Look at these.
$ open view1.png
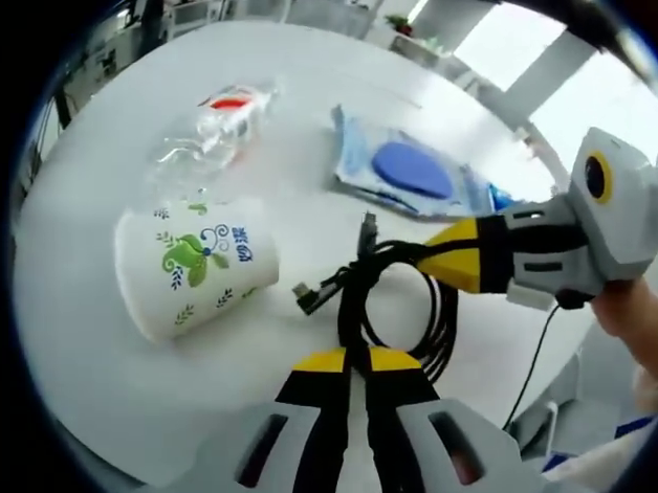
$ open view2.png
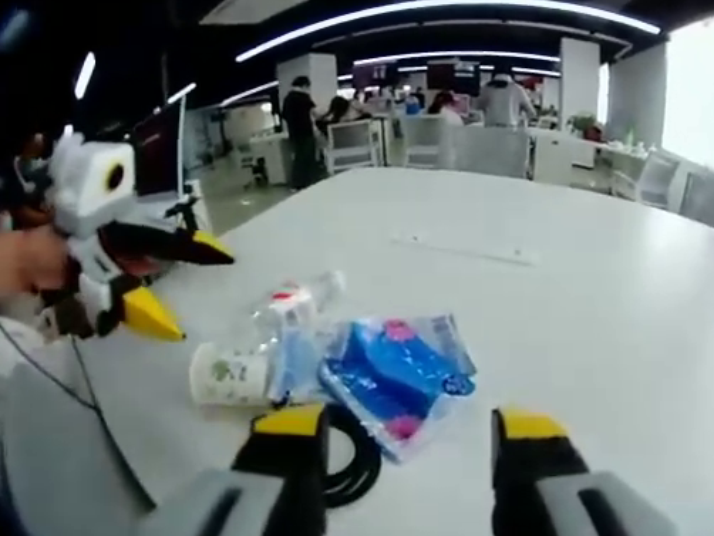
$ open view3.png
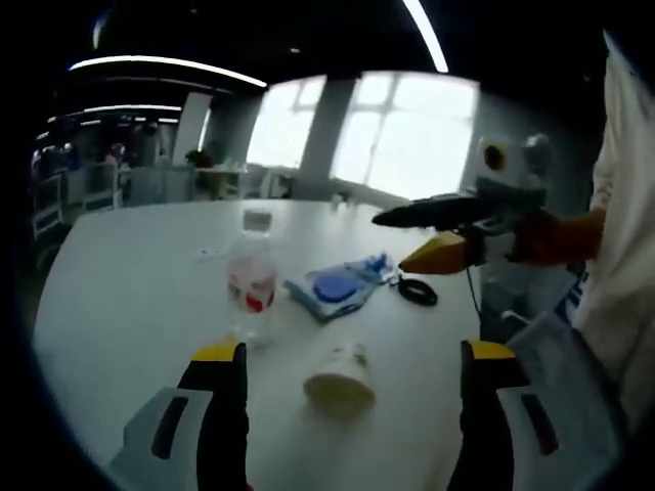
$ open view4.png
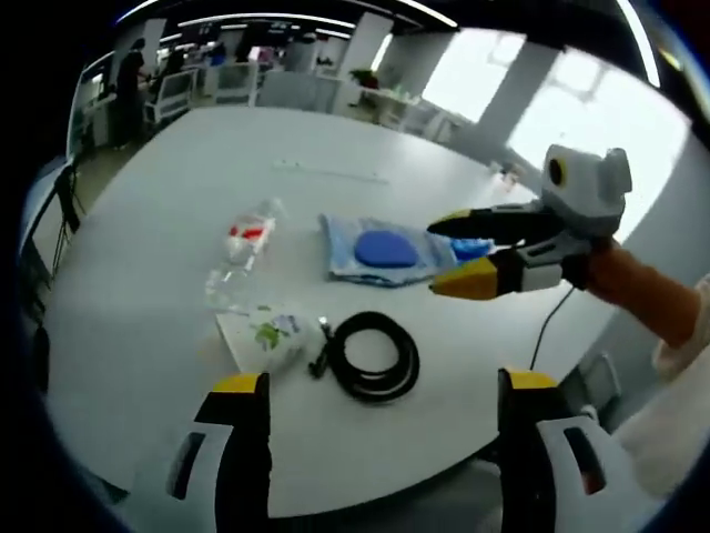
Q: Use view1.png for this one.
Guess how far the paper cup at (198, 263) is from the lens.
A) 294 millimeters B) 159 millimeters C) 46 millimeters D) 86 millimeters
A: D) 86 millimeters
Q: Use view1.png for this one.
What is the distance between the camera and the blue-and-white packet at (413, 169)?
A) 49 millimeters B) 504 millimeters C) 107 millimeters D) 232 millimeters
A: D) 232 millimeters
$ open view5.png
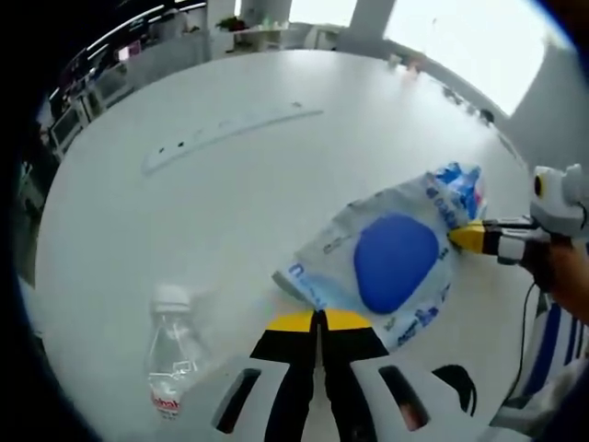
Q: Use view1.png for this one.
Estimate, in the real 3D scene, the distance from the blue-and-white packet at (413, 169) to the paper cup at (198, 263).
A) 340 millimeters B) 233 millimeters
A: B) 233 millimeters
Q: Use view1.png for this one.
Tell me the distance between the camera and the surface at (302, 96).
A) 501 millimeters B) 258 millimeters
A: B) 258 millimeters
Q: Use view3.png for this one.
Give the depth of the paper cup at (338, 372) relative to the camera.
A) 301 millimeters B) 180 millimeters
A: B) 180 millimeters
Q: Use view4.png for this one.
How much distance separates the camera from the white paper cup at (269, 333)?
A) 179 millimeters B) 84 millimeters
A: A) 179 millimeters
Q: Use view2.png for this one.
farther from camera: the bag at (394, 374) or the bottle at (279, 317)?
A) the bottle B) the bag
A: A) the bottle
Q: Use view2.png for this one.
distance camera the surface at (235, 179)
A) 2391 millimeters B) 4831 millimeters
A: B) 4831 millimeters
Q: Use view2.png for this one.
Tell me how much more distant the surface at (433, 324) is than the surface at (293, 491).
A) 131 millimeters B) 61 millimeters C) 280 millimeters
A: C) 280 millimeters
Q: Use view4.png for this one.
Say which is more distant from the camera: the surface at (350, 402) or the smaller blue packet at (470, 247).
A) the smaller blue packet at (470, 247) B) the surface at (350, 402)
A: A) the smaller blue packet at (470, 247)
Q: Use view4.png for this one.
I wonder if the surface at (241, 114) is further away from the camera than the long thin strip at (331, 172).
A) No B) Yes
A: B) Yes
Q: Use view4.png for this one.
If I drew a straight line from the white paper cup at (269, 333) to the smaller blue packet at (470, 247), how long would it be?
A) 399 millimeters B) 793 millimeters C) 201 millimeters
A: A) 399 millimeters
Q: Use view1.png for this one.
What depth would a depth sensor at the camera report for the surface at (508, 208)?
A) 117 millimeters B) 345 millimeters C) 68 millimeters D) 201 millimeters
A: A) 117 millimeters
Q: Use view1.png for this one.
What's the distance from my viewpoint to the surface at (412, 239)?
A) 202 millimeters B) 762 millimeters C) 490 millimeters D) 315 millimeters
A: A) 202 millimeters
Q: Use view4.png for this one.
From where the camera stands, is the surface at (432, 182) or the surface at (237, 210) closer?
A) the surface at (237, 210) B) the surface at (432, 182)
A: A) the surface at (237, 210)
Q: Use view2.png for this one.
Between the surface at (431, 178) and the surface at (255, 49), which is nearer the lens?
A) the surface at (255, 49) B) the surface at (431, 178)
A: B) the surface at (431, 178)
